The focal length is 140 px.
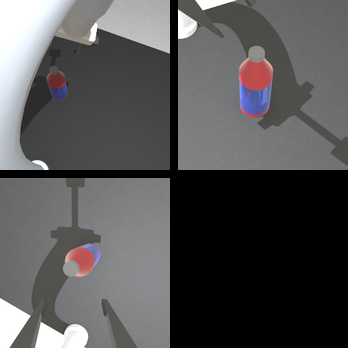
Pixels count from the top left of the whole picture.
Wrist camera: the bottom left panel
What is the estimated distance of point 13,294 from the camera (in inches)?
22.08

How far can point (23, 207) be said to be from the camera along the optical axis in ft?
1.546

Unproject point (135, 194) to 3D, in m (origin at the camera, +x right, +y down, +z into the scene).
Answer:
(0.138, -0.189, 0.386)

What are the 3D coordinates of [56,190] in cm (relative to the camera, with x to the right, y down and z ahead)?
(-8.8, -22.8, 43.3)

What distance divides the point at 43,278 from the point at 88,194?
0.325m

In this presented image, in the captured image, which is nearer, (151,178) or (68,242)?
(151,178)

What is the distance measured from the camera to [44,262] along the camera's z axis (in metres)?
0.497

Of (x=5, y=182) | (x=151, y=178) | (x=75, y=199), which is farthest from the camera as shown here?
(x=5, y=182)

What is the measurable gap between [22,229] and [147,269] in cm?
43.9

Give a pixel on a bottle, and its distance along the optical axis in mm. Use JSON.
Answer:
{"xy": [81, 260], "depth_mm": 291}

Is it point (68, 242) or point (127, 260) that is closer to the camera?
point (127, 260)

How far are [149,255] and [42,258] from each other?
13.88 inches

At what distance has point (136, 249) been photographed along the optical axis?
16.36 inches

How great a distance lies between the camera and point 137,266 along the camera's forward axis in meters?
0.425

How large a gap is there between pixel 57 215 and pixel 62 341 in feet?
5.190

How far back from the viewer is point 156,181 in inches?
14.51

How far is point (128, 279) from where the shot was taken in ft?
1.443

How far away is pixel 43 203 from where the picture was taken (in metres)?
0.452
